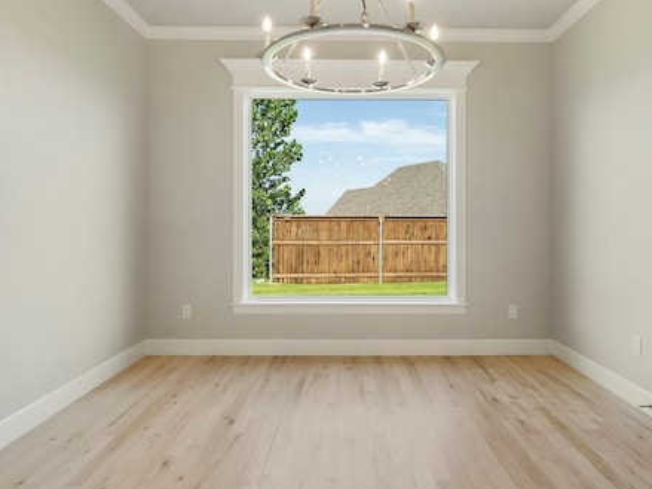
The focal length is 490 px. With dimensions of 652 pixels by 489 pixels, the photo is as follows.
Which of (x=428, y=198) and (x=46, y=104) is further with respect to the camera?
(x=428, y=198)

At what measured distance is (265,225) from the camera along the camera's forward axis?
4416 millimetres

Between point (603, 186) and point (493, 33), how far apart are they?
161 cm

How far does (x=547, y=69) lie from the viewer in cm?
398

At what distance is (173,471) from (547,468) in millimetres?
1671

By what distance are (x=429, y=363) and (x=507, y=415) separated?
1.10 m

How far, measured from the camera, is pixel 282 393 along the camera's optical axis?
10.7 ft

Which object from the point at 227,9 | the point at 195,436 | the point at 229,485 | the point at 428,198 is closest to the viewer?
the point at 229,485

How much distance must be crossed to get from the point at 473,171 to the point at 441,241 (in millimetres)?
694

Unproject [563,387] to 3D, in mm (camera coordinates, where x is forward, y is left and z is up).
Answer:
(3278, -1605, -958)

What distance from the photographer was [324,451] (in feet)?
8.01

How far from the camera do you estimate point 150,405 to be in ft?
10.3

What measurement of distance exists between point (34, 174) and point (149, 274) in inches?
61.7

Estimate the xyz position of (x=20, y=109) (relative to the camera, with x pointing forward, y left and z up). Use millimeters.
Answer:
(2633, 1586, 708)

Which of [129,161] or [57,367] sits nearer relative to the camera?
[57,367]

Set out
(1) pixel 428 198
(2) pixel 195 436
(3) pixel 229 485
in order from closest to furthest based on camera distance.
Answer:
1. (3) pixel 229 485
2. (2) pixel 195 436
3. (1) pixel 428 198

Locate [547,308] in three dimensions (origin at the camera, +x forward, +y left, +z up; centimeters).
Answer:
(407, -186, -53)

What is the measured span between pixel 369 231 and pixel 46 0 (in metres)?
2.87

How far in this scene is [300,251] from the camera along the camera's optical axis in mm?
4503

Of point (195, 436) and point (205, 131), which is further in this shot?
point (205, 131)

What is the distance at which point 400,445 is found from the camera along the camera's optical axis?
2.49 m

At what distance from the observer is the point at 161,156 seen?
4149 mm

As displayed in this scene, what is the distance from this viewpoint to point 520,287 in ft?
13.3
